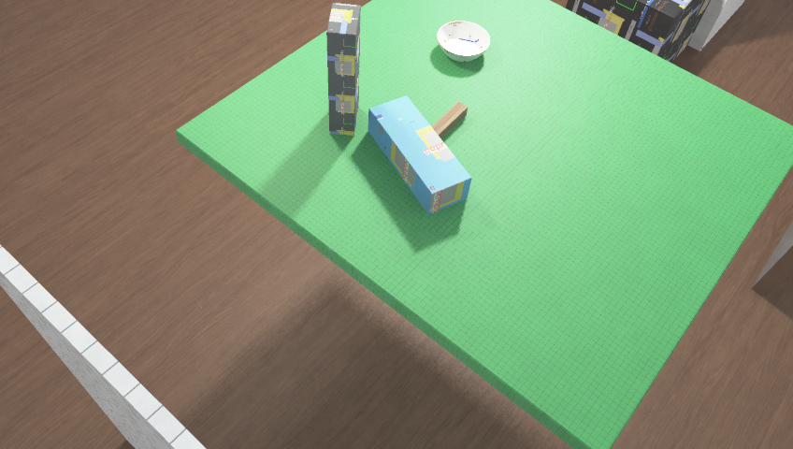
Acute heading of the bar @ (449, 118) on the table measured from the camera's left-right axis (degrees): 52°
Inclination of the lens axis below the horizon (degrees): 54°
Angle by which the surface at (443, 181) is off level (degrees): 0°
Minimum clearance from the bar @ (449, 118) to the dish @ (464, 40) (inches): 4.1 in
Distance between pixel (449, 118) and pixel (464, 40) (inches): 8.6 in
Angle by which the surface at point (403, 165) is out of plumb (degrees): 1°
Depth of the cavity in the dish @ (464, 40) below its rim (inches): 1.0 in
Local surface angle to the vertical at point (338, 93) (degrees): 0°
